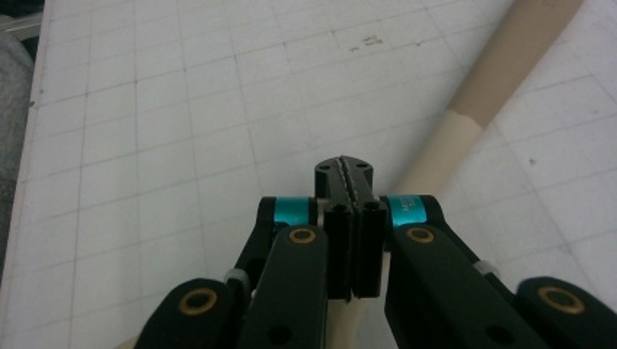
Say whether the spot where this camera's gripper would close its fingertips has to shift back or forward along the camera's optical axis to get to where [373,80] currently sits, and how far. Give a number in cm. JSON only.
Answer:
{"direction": "forward", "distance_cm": 2.4}

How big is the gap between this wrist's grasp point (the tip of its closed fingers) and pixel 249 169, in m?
0.04

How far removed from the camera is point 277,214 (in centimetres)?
7.5

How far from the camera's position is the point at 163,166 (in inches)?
5.03

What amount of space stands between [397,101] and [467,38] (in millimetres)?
48

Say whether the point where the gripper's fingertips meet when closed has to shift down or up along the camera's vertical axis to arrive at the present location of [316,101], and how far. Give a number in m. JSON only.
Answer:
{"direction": "up", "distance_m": 0.037}

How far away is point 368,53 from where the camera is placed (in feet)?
0.47

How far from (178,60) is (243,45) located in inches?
1.27

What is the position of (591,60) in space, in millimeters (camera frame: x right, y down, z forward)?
(119, -48, 133)

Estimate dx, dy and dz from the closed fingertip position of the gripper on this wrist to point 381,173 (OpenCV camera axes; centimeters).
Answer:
(1.8, -0.7, 0.4)

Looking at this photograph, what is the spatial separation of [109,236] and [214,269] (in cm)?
4.4

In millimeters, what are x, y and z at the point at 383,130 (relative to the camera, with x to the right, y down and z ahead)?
(30, -17, 126)

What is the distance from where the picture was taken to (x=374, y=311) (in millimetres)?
89

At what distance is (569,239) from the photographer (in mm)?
104

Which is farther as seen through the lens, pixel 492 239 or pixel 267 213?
pixel 492 239

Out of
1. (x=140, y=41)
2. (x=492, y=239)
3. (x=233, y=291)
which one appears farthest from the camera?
(x=140, y=41)

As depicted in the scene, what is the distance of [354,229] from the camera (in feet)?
0.24

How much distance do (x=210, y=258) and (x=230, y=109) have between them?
0.06 m

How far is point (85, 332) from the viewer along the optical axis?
0.342 feet

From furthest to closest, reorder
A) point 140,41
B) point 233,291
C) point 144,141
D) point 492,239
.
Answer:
point 140,41 → point 144,141 → point 492,239 → point 233,291

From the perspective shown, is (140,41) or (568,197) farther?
(140,41)

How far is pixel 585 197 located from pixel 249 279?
118mm

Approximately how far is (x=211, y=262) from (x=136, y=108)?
81mm

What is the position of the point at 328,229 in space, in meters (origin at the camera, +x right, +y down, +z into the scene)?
(0.004, 0.012, 0.071)

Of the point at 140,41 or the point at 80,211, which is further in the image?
the point at 140,41

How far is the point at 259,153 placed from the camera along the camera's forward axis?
126mm

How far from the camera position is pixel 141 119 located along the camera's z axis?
0.14m
